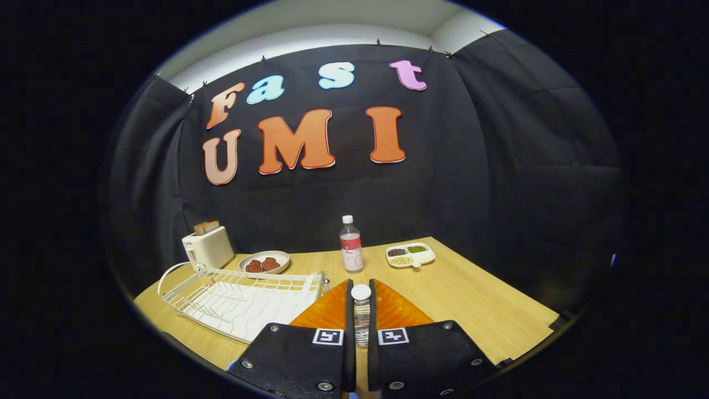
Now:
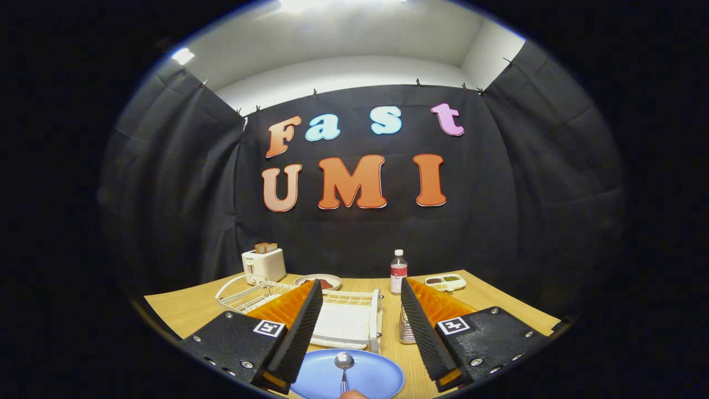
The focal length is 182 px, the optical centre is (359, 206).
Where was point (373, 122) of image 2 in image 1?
[322, 77]
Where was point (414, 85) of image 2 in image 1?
[373, 45]
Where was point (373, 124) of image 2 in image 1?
[321, 80]
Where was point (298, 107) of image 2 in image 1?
[243, 75]
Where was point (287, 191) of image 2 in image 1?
[227, 160]
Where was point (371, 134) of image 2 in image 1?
[318, 89]
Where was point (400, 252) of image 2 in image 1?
[349, 220]
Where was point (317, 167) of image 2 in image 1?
[257, 129]
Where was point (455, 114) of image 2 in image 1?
[417, 70]
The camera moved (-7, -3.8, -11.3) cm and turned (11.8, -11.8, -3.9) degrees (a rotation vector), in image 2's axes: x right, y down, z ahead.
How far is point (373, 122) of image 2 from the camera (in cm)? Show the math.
Match in image 1: (322, 77)
Lens distortion: too large to triangulate
Depth ≈ 95.5 cm
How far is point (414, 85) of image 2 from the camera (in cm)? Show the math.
Match in image 1: (373, 45)
Lens distortion: too large to triangulate
Depth ≈ 96.3 cm
